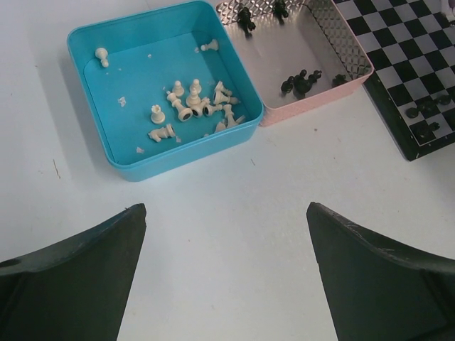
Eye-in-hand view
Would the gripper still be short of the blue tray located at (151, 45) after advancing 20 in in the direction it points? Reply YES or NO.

NO

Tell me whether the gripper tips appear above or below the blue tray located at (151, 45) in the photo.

below

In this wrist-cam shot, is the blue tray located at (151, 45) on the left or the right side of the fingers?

left

